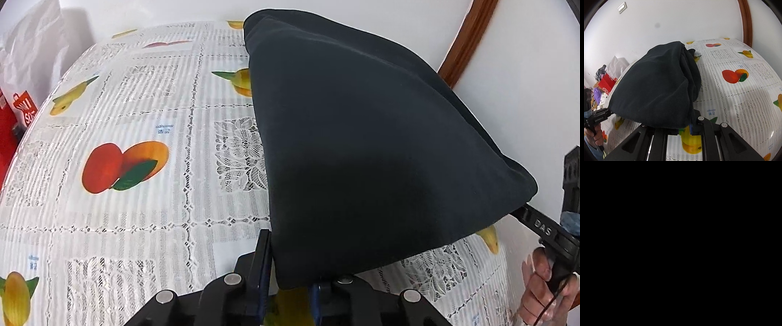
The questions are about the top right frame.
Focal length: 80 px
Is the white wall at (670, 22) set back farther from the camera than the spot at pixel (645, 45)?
nope
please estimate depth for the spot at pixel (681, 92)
10.0 centimeters
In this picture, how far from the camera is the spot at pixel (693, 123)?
7.6 centimeters
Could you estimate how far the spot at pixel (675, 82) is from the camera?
11.4 centimeters
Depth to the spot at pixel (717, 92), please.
15.8 centimeters
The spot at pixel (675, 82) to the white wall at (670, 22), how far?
45.5 centimeters
